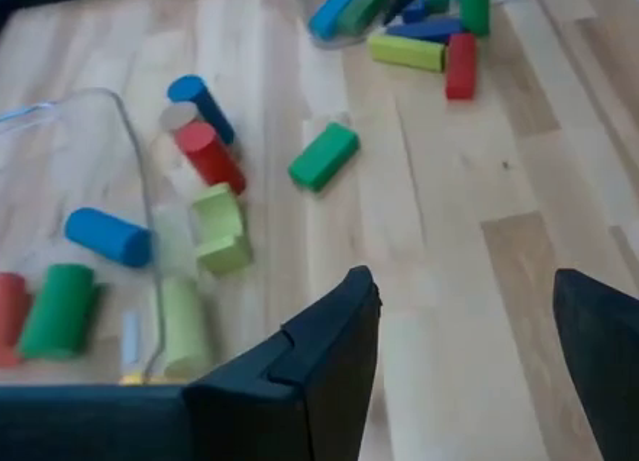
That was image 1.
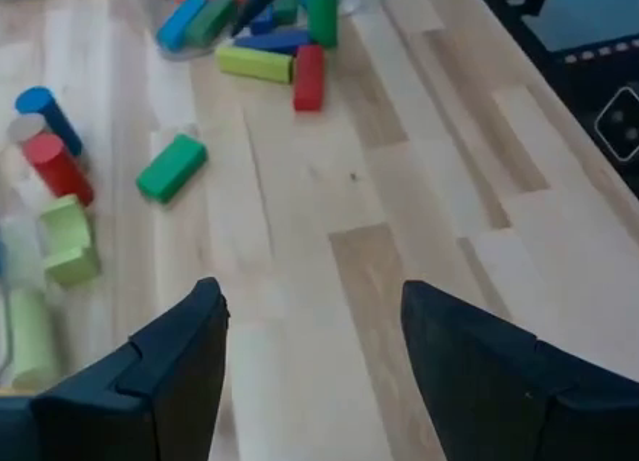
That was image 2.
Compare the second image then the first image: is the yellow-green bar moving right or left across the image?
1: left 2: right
2
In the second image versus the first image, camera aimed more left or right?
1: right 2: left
1
